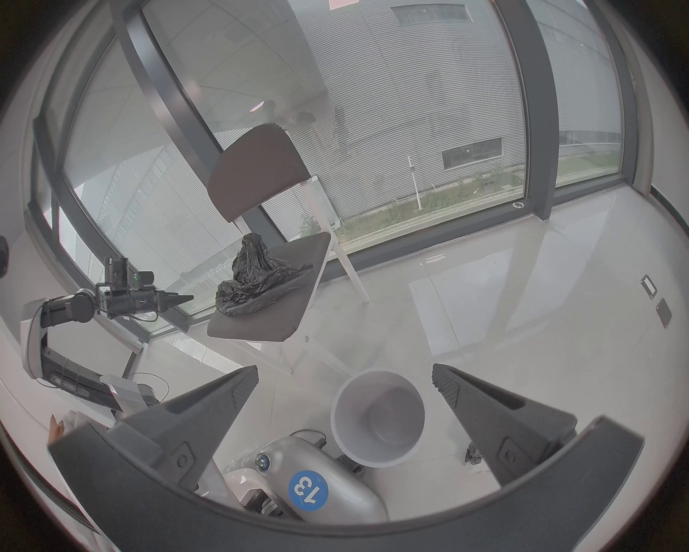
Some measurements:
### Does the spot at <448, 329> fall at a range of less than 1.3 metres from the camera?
yes

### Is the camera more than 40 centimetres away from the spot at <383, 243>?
yes

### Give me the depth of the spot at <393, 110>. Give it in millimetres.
557 millimetres

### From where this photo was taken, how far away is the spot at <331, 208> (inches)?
33.8 inches

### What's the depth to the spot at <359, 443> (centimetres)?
37.9 centimetres

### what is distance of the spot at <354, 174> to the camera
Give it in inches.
29.4 inches

